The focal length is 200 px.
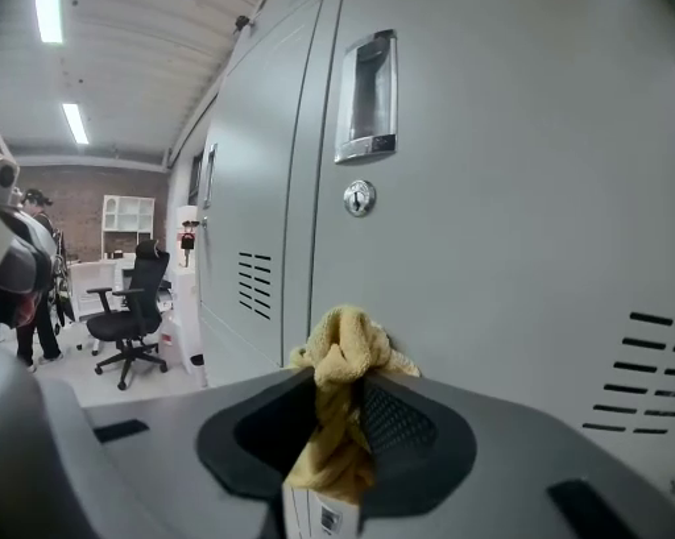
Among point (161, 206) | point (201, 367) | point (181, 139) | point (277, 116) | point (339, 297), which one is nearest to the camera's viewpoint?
point (339, 297)

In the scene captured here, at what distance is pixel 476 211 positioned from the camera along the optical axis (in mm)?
75

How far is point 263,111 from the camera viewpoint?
18.1 centimetres

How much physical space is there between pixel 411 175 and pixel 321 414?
0.455ft

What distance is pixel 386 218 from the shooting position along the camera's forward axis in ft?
0.338

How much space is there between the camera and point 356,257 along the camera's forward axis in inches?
4.57

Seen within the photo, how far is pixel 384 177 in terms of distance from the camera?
0.102 m

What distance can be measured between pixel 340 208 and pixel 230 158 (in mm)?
213

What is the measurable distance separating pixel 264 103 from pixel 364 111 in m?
0.150

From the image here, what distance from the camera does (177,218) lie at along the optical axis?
123.8 cm

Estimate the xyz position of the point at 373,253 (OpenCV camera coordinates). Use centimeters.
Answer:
(2.0, -0.9, 10.9)

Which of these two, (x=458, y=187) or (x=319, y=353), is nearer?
(x=458, y=187)

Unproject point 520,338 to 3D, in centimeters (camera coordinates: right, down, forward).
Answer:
(7.8, 2.9, 6.4)

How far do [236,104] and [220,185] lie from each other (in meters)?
0.128

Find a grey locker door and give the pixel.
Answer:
(541,206)

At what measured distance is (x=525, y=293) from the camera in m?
0.064

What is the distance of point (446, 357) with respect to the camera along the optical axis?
0.279 ft

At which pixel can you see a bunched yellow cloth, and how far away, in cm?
[347,347], 10.6 cm

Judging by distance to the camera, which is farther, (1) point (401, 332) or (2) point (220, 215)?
(2) point (220, 215)
